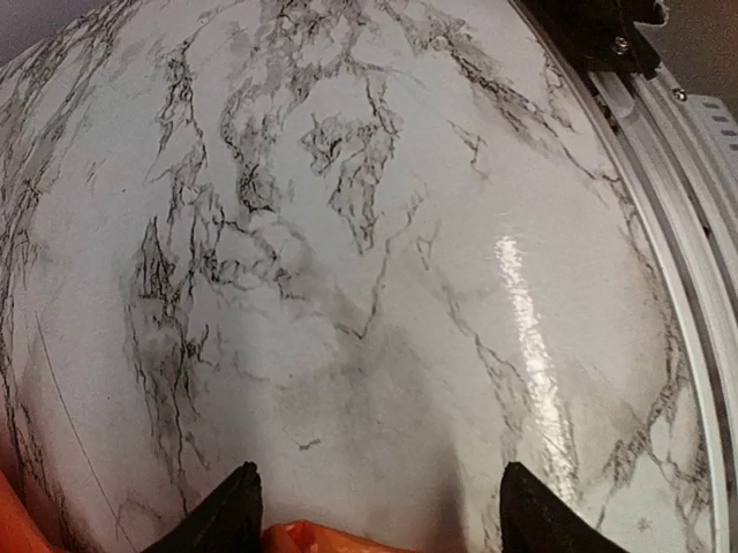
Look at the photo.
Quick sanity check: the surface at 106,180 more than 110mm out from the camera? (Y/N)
Y

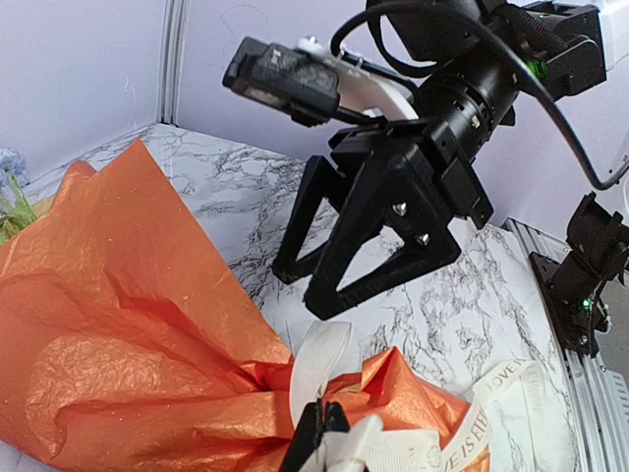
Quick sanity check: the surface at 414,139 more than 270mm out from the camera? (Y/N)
N

